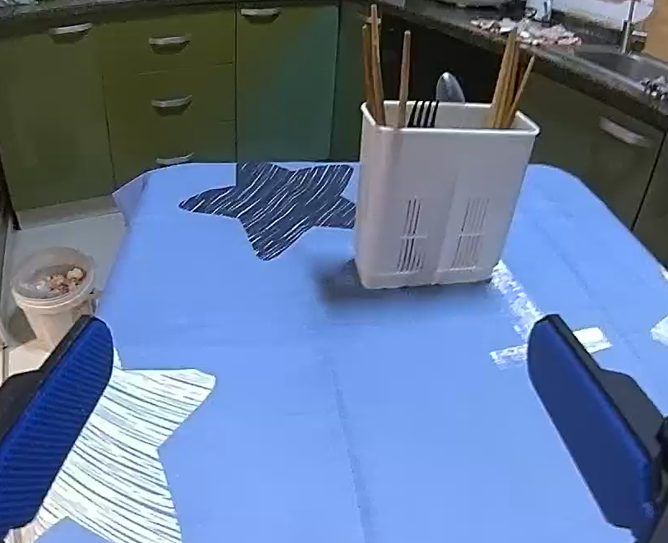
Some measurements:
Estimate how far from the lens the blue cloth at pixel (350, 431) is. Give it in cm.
Maybe 34 centimetres.
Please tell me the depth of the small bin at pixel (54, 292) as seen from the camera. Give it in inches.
Looks like 47 inches.
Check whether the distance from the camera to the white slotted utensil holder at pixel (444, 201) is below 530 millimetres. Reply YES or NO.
YES
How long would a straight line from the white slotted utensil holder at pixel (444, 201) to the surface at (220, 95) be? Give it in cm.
My estimate is 147 centimetres.
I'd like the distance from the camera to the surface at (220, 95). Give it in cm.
I'd say 167 centimetres.
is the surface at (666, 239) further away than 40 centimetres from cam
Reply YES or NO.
YES
